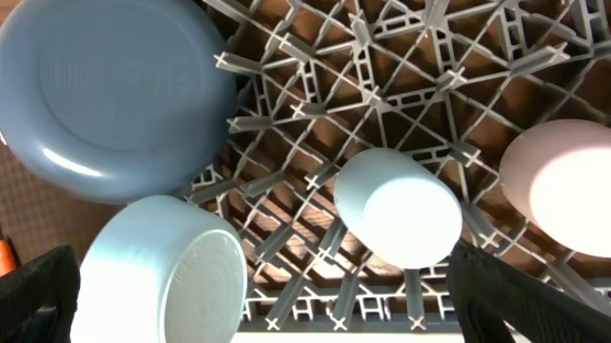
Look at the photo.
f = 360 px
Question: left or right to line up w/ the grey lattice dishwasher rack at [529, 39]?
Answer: That's right.

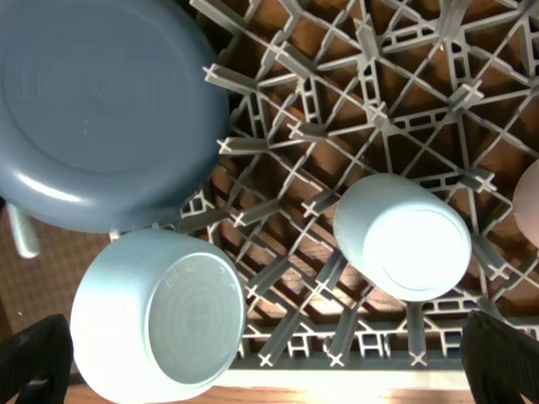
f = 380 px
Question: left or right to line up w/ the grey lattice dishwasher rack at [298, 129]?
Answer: That's right.

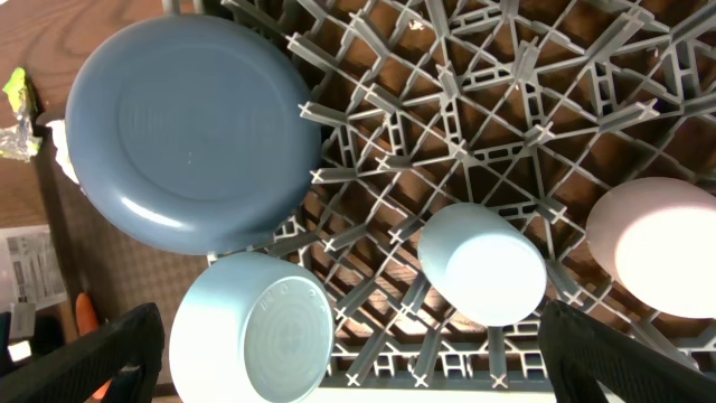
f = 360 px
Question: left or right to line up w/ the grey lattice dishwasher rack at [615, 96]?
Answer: That's right.

